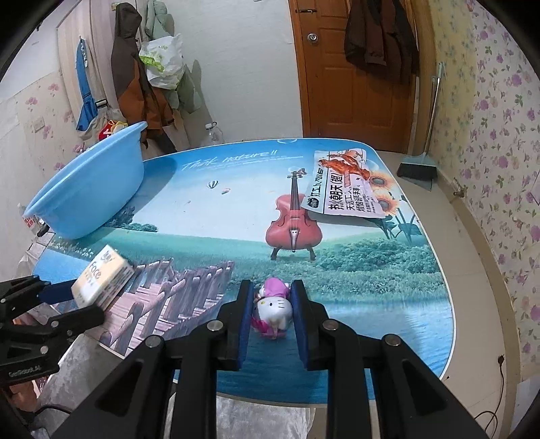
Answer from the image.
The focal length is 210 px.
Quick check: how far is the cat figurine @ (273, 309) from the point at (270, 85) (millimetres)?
1560 mm
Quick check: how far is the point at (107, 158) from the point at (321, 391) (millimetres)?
286 mm
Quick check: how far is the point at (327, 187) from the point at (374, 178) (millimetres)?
72 mm
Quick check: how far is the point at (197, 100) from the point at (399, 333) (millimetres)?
1580 mm
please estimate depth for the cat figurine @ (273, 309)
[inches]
3.9 in
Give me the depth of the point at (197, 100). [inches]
46.4 in
